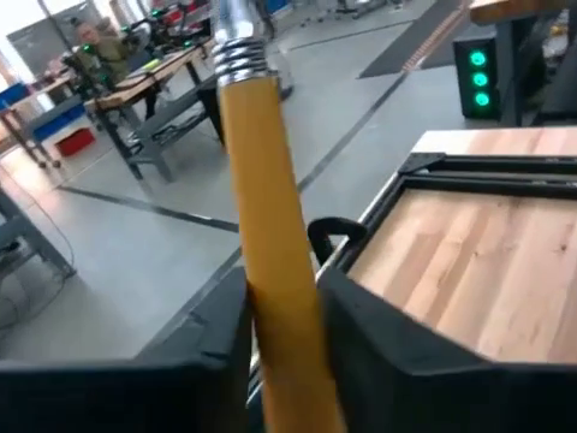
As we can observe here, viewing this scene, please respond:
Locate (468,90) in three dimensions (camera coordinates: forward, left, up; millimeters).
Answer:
(2330, -1039, 730)

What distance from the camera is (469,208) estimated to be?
579 mm

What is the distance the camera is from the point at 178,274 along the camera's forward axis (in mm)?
2276

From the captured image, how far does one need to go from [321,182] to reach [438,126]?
2.666 ft

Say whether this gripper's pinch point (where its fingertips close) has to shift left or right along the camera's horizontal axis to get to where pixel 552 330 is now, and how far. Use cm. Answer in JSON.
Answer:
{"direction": "right", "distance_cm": 25.9}

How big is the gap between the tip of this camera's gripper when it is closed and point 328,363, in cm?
2.3

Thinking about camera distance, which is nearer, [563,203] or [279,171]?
[279,171]

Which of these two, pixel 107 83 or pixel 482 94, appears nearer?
pixel 482 94

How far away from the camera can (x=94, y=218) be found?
11.317 feet

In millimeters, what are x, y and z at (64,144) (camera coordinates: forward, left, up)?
(4932, 2968, 948)

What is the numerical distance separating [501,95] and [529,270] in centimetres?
143.5

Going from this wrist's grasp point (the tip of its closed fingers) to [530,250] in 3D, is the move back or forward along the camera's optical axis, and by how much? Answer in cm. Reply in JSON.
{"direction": "forward", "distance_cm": 37.5}

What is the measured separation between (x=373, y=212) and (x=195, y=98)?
3.125 meters

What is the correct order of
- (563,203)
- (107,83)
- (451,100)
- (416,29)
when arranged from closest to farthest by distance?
(563,203) < (451,100) < (107,83) < (416,29)

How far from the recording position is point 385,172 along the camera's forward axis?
92.20 inches

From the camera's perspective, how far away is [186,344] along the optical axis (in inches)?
2.47

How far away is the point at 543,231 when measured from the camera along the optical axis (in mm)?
502

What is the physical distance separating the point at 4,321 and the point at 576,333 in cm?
321.3

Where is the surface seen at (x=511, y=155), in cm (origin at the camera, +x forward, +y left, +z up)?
(60.7, -33.4, 9.1)

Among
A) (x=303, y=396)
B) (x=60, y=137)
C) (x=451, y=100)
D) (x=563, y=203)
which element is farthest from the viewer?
(x=60, y=137)

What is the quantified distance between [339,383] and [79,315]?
8.605ft

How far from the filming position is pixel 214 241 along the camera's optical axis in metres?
2.436

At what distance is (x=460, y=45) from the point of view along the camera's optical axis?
2189mm

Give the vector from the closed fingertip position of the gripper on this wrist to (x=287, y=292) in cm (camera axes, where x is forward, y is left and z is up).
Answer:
(-1.7, 0.2, 0.2)

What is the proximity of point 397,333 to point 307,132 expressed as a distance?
3.213 m

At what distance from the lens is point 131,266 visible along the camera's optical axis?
2.546 meters

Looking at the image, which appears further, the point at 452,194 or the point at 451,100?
the point at 451,100
